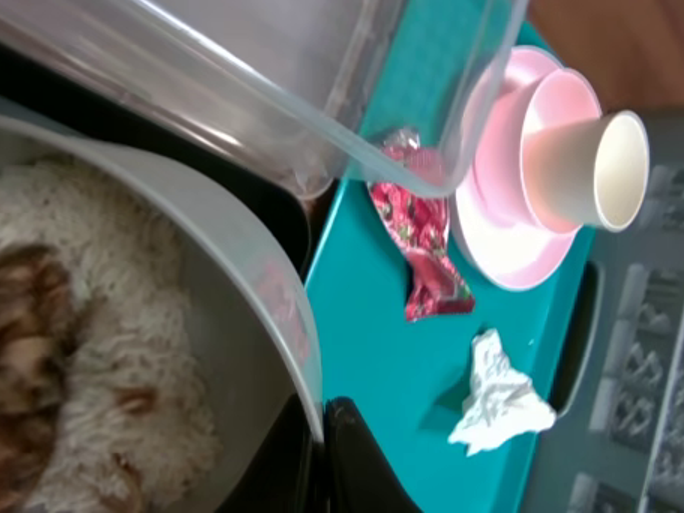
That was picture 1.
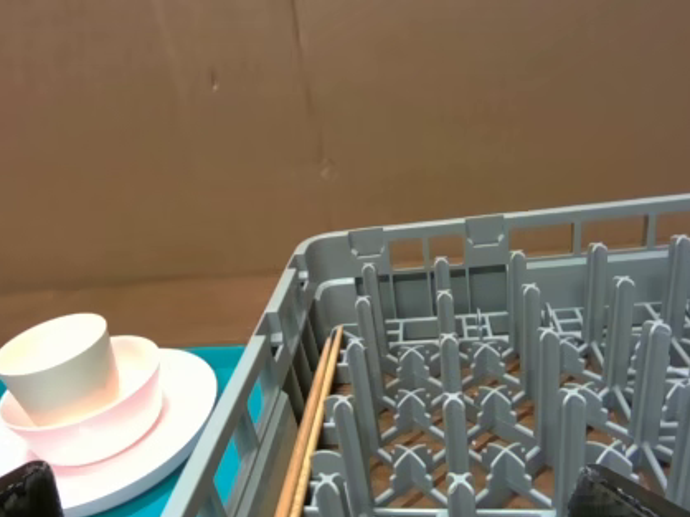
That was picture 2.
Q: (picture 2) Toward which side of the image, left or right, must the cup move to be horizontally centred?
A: right
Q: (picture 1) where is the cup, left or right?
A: right
